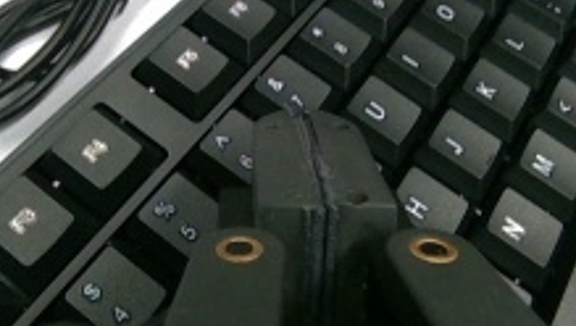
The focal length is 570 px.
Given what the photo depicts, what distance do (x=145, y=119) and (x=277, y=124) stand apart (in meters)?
0.037

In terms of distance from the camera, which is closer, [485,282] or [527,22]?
[485,282]

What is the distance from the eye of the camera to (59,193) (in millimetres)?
110

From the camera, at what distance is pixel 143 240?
110 millimetres

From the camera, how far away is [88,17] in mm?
141

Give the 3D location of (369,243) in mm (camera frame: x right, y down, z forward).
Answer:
(11, 11, 78)

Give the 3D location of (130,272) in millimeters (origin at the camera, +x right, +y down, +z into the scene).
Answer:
(-29, 20, 104)

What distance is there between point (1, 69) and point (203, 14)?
5.2 cm

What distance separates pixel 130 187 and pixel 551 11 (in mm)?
120

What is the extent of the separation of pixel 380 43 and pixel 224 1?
0.040m

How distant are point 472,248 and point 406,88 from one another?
73 mm

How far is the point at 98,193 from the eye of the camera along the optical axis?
0.109 metres

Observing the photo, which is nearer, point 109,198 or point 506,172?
point 109,198

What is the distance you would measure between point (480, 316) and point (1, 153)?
0.372 feet

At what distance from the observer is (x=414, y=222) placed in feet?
0.396

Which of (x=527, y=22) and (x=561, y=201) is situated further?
(x=527, y=22)

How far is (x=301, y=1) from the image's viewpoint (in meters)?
0.141

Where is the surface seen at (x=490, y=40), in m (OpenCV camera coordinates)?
(0.052, -0.032, 0.148)

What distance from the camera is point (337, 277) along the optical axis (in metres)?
0.080

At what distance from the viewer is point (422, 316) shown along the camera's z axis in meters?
0.061

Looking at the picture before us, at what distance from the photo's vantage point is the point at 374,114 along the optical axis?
130mm

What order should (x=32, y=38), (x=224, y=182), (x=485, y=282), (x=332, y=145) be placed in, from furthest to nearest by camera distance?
(x=32, y=38), (x=224, y=182), (x=332, y=145), (x=485, y=282)

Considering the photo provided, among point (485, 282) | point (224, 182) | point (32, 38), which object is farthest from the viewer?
point (32, 38)
